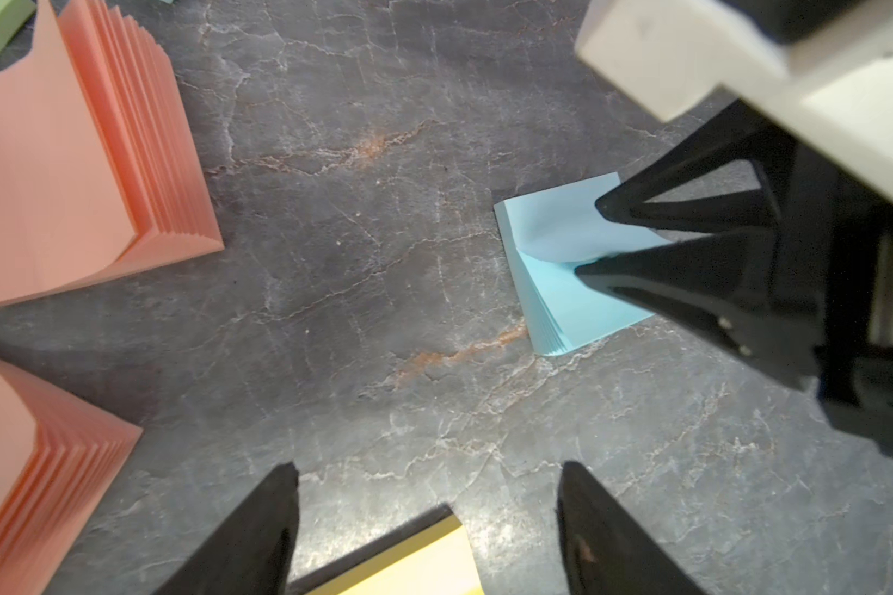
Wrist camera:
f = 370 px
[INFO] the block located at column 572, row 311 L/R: Right
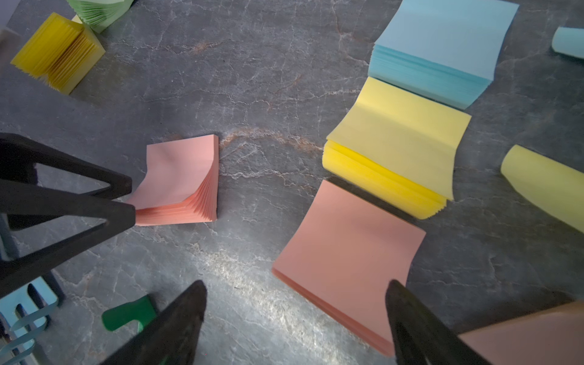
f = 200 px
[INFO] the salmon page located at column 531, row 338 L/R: Right
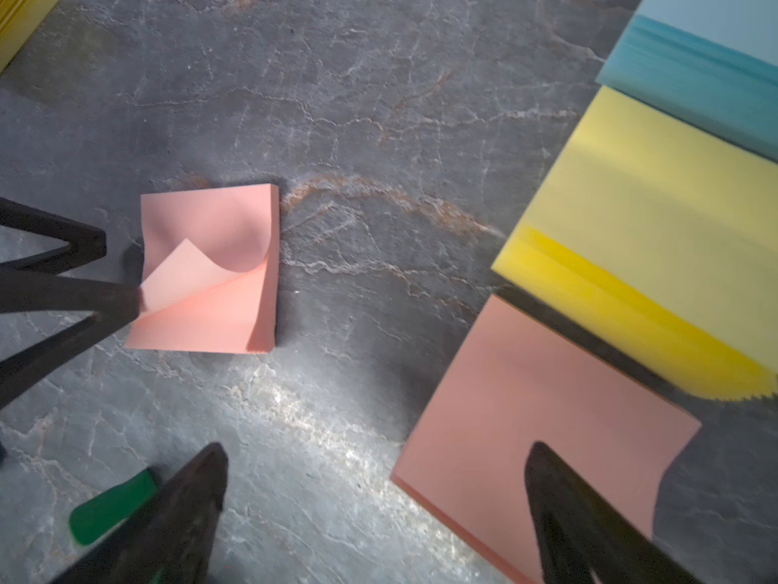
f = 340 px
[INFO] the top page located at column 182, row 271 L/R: Left
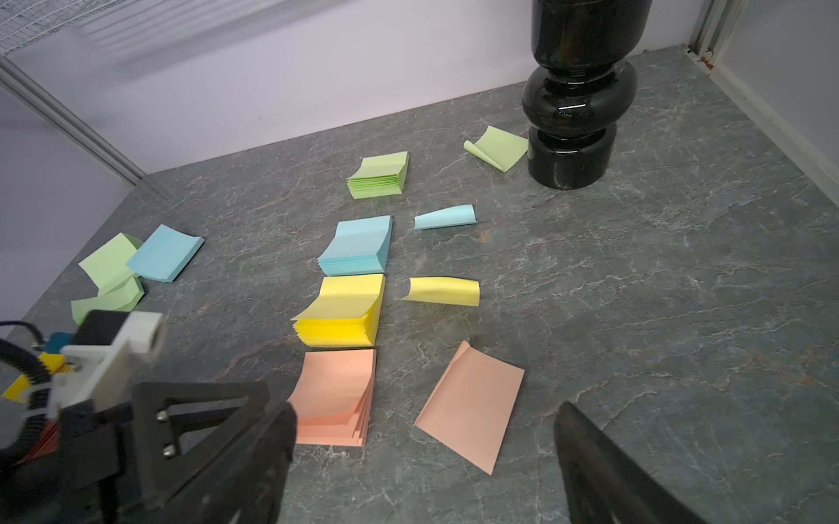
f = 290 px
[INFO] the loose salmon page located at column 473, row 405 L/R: Right
